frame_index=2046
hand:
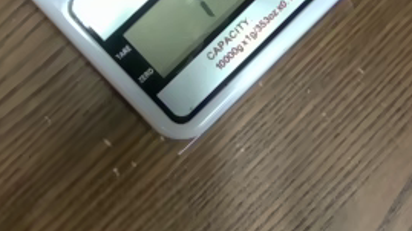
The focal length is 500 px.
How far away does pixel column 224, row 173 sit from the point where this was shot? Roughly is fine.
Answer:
184 millimetres
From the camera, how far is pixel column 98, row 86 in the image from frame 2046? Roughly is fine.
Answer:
178 millimetres
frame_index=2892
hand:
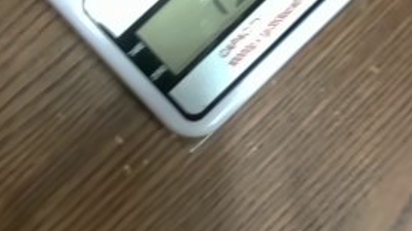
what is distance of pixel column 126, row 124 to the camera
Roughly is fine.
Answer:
179 millimetres
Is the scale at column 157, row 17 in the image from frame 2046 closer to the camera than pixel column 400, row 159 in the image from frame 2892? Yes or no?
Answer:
Yes
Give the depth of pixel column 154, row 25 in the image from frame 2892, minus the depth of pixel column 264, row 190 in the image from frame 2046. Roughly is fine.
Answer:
-25 millimetres
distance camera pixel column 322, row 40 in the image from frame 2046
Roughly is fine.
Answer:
187 millimetres
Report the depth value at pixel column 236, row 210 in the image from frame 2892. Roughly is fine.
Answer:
184 millimetres
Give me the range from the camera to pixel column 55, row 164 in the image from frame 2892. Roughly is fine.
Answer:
177 millimetres
